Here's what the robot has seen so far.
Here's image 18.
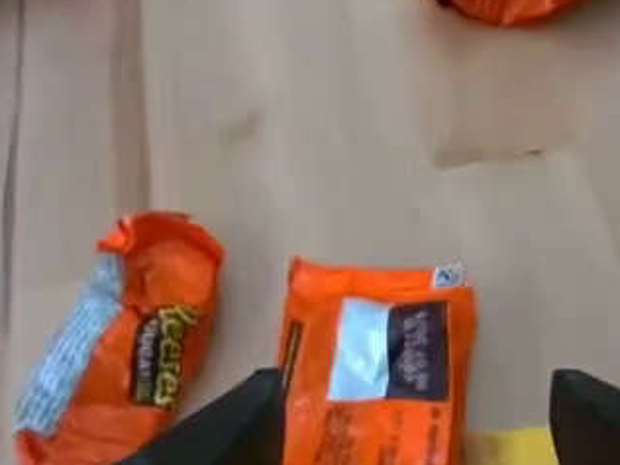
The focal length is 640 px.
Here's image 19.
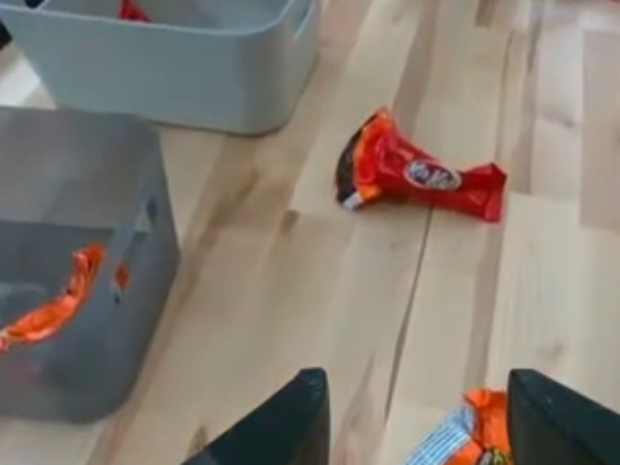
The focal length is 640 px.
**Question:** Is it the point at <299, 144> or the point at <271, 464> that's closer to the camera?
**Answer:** The point at <271, 464>.

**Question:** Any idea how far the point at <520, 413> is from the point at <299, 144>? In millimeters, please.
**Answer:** 351 millimeters.

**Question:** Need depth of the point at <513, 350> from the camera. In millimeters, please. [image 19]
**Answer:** 314 millimeters.

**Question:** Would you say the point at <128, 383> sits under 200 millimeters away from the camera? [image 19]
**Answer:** No.

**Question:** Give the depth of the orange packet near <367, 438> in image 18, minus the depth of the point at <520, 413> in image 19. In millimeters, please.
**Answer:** 48 millimeters.

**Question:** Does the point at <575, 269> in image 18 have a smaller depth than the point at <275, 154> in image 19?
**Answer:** Yes.

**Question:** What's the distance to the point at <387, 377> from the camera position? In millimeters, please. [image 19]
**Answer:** 310 millimeters.

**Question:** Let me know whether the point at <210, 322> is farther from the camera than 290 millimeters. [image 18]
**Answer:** No.

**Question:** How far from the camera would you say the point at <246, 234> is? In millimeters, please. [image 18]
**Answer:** 191 millimeters.

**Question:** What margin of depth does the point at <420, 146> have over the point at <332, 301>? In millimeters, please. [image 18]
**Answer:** 32 millimeters.

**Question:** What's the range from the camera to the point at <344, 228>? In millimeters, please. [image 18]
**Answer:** 187 millimeters.

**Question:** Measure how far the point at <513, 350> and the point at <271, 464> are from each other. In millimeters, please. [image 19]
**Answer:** 269 millimeters.

